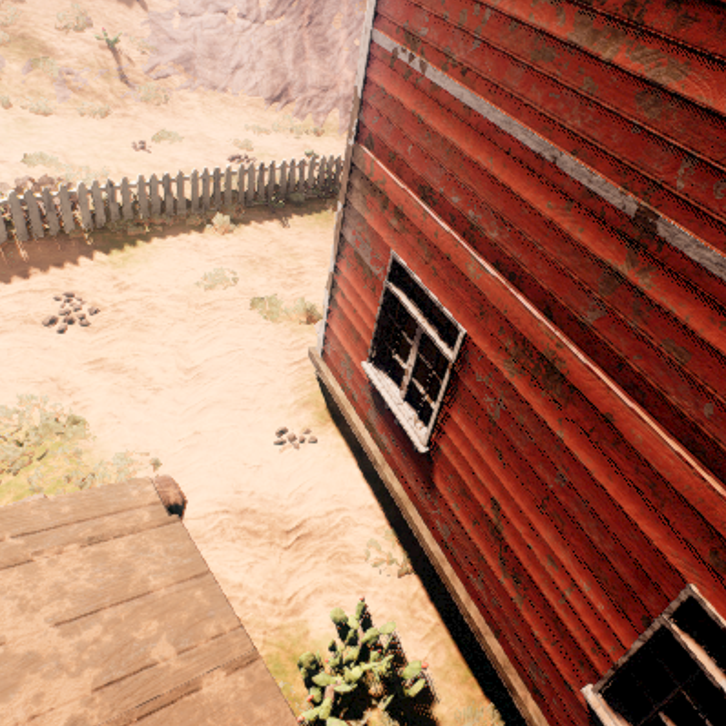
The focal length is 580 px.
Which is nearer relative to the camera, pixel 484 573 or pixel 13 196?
pixel 484 573

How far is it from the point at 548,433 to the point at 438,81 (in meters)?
3.02

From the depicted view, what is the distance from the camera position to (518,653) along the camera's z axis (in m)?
4.98

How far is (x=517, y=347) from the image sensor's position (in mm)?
4439

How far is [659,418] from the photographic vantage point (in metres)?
3.35

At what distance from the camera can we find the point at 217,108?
16.8 m

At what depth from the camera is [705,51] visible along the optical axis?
280cm

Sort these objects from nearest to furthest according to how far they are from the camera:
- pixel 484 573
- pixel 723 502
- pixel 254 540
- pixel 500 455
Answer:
1. pixel 723 502
2. pixel 500 455
3. pixel 484 573
4. pixel 254 540

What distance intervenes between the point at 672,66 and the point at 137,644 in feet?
12.1

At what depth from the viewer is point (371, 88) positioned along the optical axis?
5914 mm

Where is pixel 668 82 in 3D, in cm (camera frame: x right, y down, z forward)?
(166, -151, 300)

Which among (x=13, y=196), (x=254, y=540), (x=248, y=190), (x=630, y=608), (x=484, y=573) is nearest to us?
(x=630, y=608)

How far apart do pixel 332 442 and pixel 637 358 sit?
5147 millimetres

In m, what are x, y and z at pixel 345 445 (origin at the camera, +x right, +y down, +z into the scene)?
(-0.19, 1.13, 7.93)

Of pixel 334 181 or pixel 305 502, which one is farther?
pixel 334 181

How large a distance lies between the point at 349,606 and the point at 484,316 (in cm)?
366

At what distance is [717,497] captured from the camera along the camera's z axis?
304 cm

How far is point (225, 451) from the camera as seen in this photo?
25.9ft

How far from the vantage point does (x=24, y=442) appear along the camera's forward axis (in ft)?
24.2

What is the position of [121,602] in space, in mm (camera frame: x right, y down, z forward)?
(-902, 920, 2345)

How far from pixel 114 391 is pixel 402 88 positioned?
5.60 meters

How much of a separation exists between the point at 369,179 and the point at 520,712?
5332mm

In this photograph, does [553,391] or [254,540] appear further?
[254,540]
